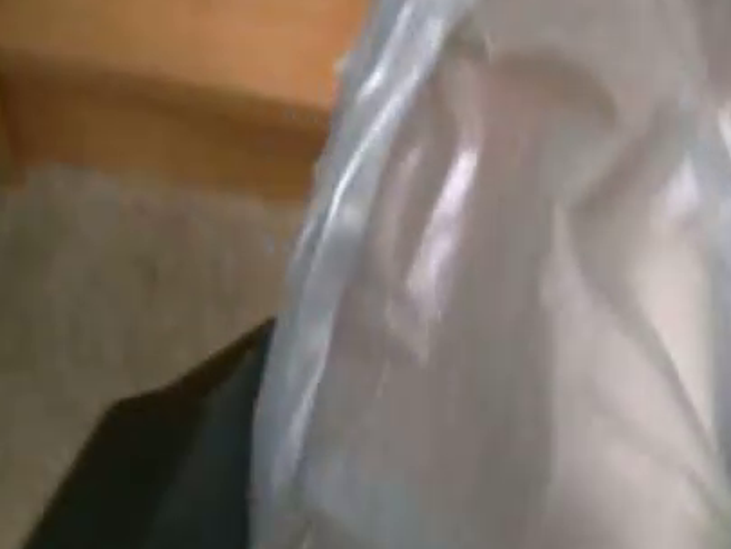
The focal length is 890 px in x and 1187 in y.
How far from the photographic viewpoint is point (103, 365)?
42.5 cm

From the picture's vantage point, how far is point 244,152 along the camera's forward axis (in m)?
0.452

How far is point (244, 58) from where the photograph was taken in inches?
16.97

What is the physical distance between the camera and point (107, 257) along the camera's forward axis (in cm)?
44.9

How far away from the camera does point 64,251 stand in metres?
0.449

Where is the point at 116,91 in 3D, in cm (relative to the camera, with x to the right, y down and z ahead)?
(-11.3, -6.3, 43.4)

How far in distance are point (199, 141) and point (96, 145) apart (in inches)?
1.99

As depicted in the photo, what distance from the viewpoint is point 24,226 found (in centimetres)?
45.3

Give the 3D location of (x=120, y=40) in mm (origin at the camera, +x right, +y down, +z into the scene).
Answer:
(-110, -79, 430)

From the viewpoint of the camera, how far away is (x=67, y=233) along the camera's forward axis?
453 mm

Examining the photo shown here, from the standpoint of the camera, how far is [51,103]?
0.447m

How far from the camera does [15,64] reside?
426 millimetres

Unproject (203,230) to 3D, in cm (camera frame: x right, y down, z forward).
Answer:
(-7.8, -1.6, 45.8)

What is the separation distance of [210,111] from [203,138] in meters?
0.023
